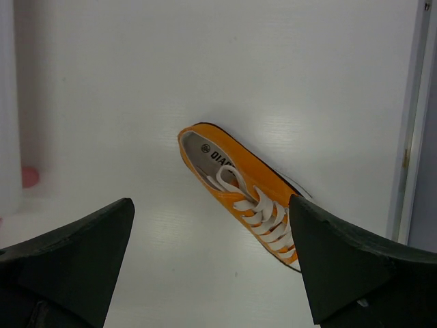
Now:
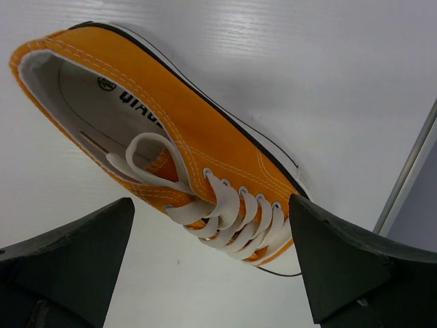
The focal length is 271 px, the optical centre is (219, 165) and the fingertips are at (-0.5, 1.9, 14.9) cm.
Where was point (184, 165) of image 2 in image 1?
[243, 181]
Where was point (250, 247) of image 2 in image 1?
[281, 241]
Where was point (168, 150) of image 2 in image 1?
[235, 175]
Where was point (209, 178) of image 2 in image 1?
[256, 189]
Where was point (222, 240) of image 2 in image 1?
[262, 228]
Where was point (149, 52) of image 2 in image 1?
[227, 133]
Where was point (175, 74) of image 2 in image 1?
[238, 143]
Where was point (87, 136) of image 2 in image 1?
[199, 167]
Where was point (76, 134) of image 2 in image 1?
[195, 167]
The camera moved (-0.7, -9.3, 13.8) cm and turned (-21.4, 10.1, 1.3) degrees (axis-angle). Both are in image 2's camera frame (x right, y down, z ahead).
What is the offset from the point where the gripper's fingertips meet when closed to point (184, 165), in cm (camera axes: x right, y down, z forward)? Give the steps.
In image 1: (243, 181)
Lens distortion: small
With the camera's turn undone = (243, 181) rotated by (21.4, -10.1, -1.3) degrees = (194, 77)
Parallax in y = 77 - 165 = -88 px
Pixels from centre = 77 - 165 = -88 px
Depth = (focal length * move down - pixels from centre * move ahead) / parallax = (271 * (-9.3) - (-88) * 13.8) / (-88) = (-2520.3 - (-1214.4)) / (-88) = -1305.9 / (-88) = 14.8 cm
Right of the camera = (x - centre x) * depth / focal length = (184 - 219) * 14.8 / 271 = -1.9 cm
Down from the camera = (y - centre y) * depth / focal length = (165 - 165) * 14.8 / 271 = 0.0 cm
Offset = (right, down, depth) - fingertips = (-1.9, 0.0, 14.8) - (-0.5, 1.9, 14.9) = (-1.4, -1.9, -0.1) cm
Would the fingertips close on that exact spot? maybe
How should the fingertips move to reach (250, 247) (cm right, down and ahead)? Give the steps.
In image 1: (281, 241)
Lens distortion: small
With the camera's turn undone = (281, 241) rotated by (21.4, -10.1, -1.3) degrees = (231, 136)
Parallax in y = 136 - 247 = -111 px
Pixels from centre = 136 - 165 = -29 px
Depth = (focal length * move down - pixels from centre * move ahead) / parallax = (271 * (-9.3) - (-29) * 13.8) / (-111) = (-2520.3 - (-400.2)) / (-111) = -2120.1 / (-111) = 19.1 cm
Right of the camera = (x - centre x) * depth / focal length = (250 - 219) * 19.1 / 271 = 2.2 cm
Down from the camera = (y - centre y) * depth / focal length = (247 - 165) * 19.1 / 271 = 5.8 cm
Offset = (right, down, depth) - fingertips = (2.2, 5.8, 19.1) - (-0.5, 1.9, 14.9) = (2.7, 3.9, 4.2) cm
Would the fingertips close on that exact spot? no
